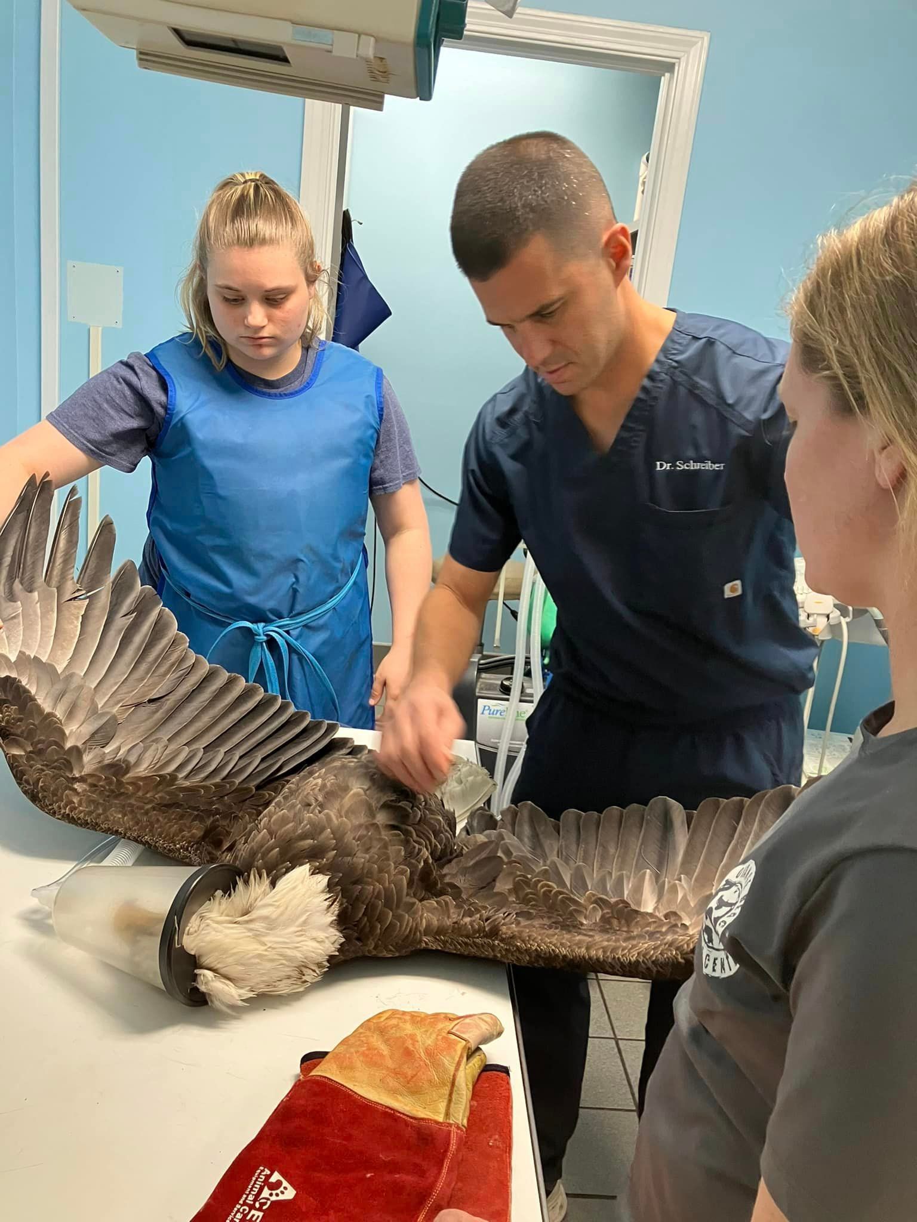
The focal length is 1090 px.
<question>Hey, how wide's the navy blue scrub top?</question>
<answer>0.55m</answer>
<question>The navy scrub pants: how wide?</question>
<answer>0.41m</answer>
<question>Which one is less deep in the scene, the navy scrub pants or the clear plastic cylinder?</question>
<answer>The clear plastic cylinder</answer>
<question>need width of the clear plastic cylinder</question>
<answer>0.12m</answer>
